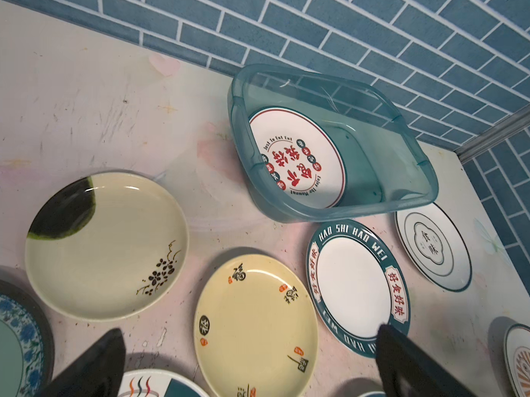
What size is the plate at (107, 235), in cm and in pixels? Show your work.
Actual span ~ 14.9 cm
Edges: (106, 172), (106, 320)
Apparent span = 320 - 172 = 148 px
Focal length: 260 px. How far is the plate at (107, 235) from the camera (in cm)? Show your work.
Distance from the camera = focal length * actual span / apparent span = 260 * 14.9 / 148 = 26.2 cm
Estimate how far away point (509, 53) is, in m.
0.516
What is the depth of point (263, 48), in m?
0.485
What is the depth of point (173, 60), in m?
0.453
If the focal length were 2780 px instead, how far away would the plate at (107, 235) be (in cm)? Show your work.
Distance from the camera = focal length * actual span / apparent span = 2780 * 14.9 / 148 = 279.9 cm
